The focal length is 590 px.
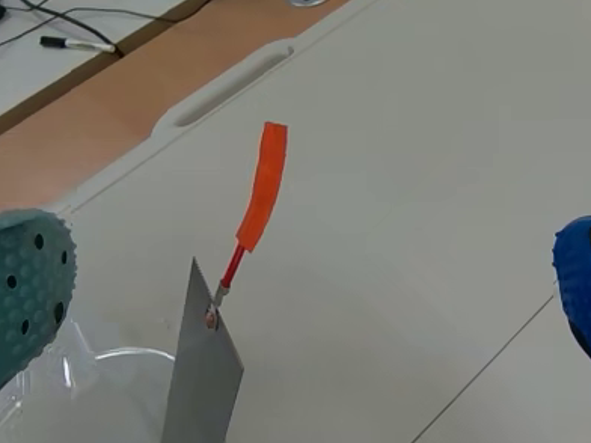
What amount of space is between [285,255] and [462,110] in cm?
14.7

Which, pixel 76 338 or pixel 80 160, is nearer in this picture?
pixel 76 338

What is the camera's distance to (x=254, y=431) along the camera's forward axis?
0.29 m

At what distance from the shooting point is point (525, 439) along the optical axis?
0.824ft

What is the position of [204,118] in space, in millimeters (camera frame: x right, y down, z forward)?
(-61, -71, 415)

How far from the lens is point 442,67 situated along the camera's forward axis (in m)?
0.40

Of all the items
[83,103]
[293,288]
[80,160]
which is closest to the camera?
[293,288]

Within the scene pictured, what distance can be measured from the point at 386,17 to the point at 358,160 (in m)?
0.14

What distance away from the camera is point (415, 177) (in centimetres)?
34.9

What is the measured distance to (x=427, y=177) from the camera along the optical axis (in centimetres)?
34.7

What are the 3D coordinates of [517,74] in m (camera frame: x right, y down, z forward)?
(0.147, -0.098, 0.376)

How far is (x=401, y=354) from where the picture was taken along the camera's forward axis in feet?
0.95

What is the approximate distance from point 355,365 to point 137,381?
4.27 inches

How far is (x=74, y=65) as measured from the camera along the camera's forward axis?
87.9cm

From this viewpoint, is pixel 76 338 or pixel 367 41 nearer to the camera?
pixel 76 338

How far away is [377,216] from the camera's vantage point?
340 millimetres

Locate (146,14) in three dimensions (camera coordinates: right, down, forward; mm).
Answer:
(-220, -311, 914)

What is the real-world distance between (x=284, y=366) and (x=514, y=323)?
4.63 inches

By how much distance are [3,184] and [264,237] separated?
55.6 centimetres

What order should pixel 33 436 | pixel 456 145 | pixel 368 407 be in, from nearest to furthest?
pixel 33 436 < pixel 368 407 < pixel 456 145

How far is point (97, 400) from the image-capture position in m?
0.23

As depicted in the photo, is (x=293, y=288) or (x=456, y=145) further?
(x=456, y=145)

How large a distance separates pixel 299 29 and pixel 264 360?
0.62 m
